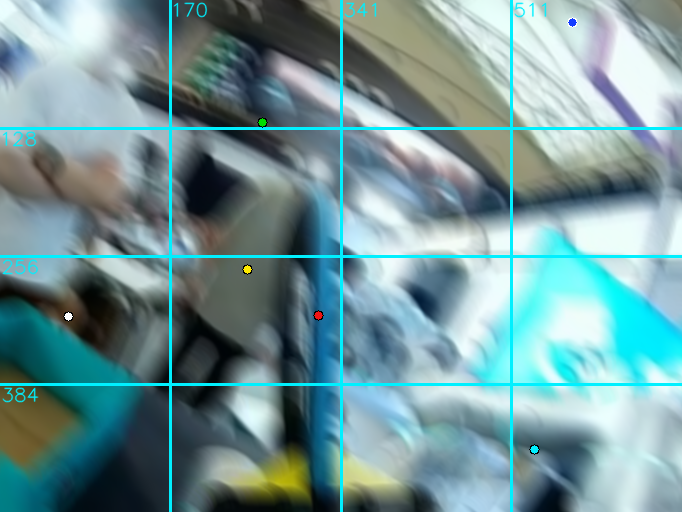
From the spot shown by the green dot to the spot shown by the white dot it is 18.6 feet.
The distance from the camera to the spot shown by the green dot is 21.7 feet.
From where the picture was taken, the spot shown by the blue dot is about 12.1 feet away.
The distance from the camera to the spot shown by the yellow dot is 4.9 feet.
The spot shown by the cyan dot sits 1.5 feet from the camera.
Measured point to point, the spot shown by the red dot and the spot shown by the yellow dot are 4.7 feet apart.
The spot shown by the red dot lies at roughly 0.3 feet from the camera.
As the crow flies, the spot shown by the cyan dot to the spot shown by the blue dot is 17.9 feet.
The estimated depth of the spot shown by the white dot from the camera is 5.4 feet.
